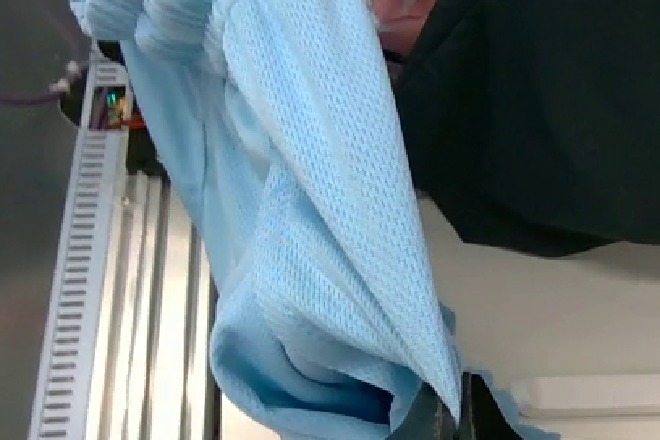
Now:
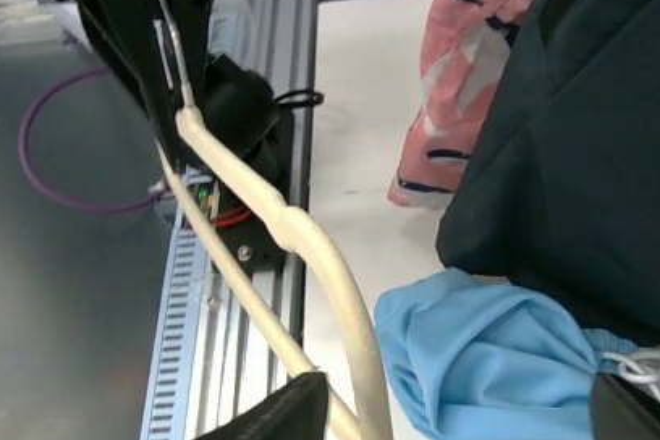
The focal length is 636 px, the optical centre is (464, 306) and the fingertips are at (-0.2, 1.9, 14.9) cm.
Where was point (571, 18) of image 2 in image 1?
out of view
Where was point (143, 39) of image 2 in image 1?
out of view
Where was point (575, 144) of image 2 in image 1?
[526, 20]
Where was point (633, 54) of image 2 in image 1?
out of view
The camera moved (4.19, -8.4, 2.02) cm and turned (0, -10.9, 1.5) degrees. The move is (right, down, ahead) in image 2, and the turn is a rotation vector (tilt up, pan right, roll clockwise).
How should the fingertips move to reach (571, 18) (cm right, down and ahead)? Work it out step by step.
In image 1: out of view, so can't triangulate
Depth ≈ 27.6 cm
Right of the camera = (x − centre x) × depth / focal length = (571 − 464) × 27.6 / 636 = 4.6 cm
Down from the camera = (y − centre y) × depth / focal length = (18 − 306) × 27.6 / 636 = -12.5 cm
Offset = (right, down, depth) − fingertips = (4.6, -12.5, 27.6) − (-0.2, 1.9, 14.9) = (4.8, -14.4, 12.7) cm
Would the fingertips close on that exact spot? no
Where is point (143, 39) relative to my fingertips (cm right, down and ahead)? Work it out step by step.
In image 1: out of view, so can't triangulate
Depth ≈ 26.5 cm
Right of the camera ≈ -13.6 cm
Down from the camera ≈ -11.3 cm
Offset = (right, down, depth) − fingertips = (-13.6, -11.3, 26.5) − (-0.2, 1.9, 14.9) = (-13.4, -13.2, 11.6) cm
Would the fingertips close on that exact spot? no
